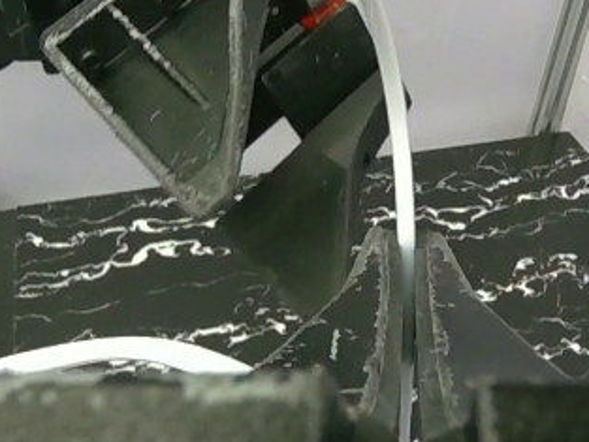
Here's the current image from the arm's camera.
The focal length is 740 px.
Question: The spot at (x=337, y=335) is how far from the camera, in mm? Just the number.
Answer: 95

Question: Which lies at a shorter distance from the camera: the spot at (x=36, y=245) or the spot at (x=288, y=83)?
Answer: spot at (x=288, y=83)

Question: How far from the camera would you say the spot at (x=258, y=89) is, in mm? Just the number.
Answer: 293

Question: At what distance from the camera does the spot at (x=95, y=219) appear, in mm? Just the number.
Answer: 835

